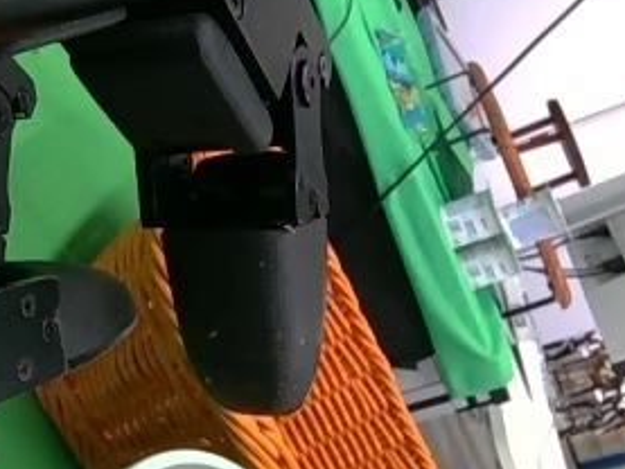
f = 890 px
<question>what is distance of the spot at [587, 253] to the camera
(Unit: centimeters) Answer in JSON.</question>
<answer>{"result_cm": 151.2}</answer>
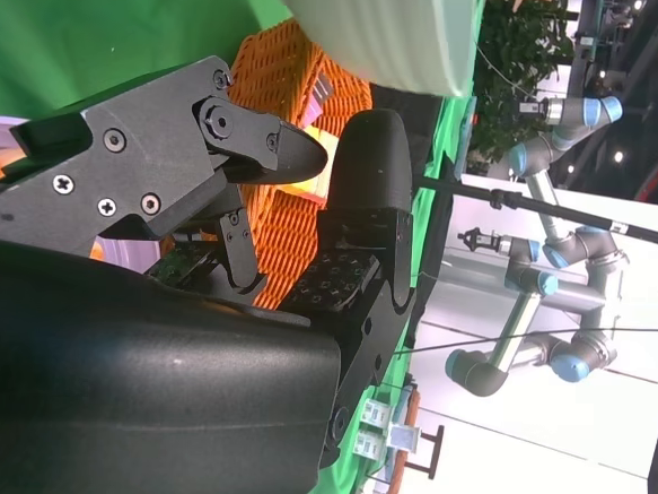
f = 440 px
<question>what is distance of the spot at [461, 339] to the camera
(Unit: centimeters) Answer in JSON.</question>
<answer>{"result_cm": 187.3}</answer>
